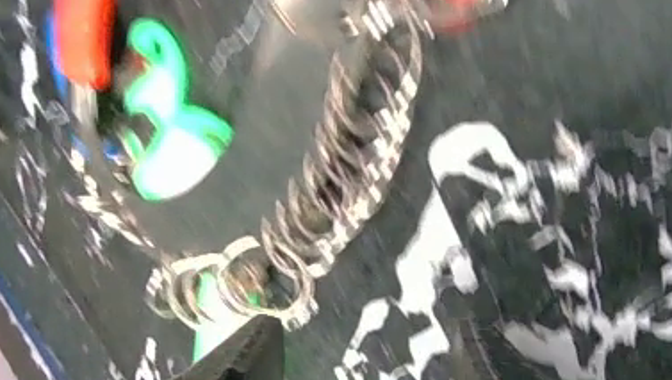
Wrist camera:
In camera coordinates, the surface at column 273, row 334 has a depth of 5.7 inches.
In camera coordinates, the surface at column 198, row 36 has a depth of 7.8 inches.
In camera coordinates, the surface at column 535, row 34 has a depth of 4.9 inches.
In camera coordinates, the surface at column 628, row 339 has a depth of 5.0 inches.
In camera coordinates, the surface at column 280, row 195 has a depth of 7.6 inches.
